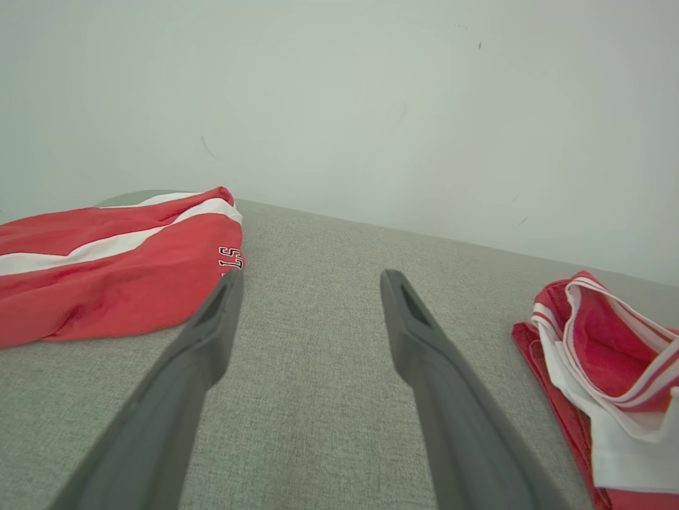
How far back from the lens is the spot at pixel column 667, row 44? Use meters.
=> 0.495
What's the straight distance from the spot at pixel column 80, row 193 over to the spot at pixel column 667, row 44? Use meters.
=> 0.963
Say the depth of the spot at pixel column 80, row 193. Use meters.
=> 0.588
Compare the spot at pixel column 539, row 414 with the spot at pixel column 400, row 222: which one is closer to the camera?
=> spot at pixel column 539, row 414
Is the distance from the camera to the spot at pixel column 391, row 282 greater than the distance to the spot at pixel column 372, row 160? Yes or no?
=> No
